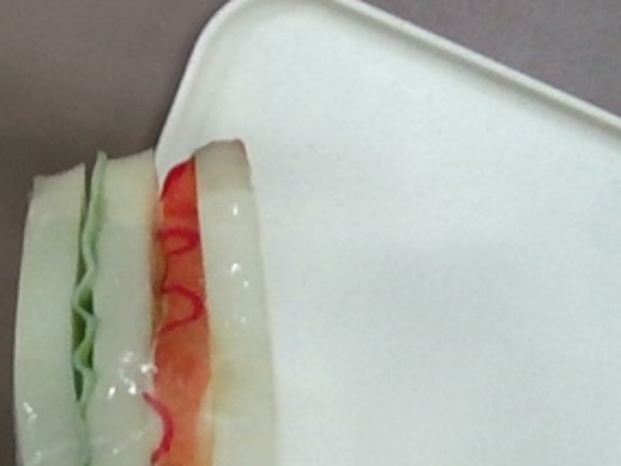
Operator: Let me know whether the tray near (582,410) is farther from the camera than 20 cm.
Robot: yes
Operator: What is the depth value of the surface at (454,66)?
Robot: 29.7 cm
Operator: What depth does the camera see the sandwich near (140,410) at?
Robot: 14.3 cm
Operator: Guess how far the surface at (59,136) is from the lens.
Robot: 29.7 cm
